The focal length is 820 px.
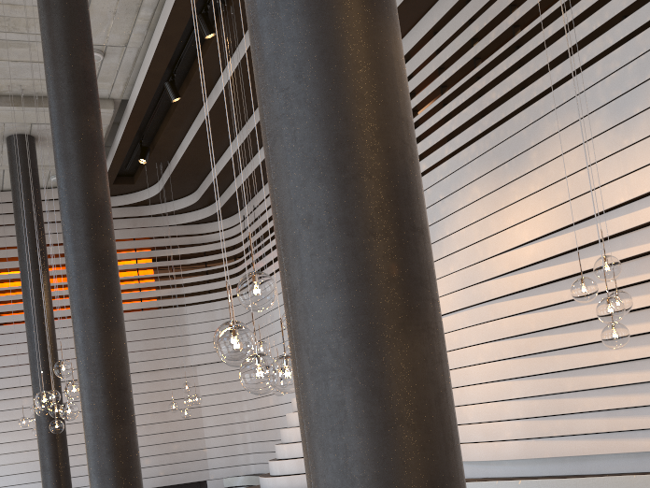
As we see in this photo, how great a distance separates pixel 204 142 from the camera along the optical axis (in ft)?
39.3

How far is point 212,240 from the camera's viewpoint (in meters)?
14.7

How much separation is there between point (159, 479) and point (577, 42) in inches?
403

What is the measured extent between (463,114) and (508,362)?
2271 millimetres

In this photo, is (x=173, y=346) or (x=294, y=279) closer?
(x=294, y=279)

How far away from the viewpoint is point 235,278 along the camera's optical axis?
14.1m

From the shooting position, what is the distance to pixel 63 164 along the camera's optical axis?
6.17 meters

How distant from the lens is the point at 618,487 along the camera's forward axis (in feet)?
21.1

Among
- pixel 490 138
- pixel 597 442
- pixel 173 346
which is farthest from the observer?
pixel 173 346

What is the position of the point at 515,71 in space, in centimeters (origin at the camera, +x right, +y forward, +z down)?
(156, 695, -139)

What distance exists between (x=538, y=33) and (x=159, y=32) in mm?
4233

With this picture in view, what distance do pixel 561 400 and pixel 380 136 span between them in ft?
17.8

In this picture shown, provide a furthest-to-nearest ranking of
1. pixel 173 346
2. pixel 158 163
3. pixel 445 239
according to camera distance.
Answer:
1. pixel 173 346
2. pixel 158 163
3. pixel 445 239

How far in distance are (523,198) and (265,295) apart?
4.06m

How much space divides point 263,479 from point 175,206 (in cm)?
629

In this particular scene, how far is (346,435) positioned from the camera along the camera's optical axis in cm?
178

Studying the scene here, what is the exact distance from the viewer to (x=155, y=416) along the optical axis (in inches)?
544

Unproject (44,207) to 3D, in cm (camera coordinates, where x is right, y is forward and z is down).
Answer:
(-474, 1411, -61)

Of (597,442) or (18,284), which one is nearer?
(597,442)

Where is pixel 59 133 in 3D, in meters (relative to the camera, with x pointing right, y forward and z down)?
(-1.95, 6.22, -0.80)

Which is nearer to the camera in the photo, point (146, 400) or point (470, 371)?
point (470, 371)

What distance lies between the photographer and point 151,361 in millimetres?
13986

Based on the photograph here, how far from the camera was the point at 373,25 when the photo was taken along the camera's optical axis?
1.99m
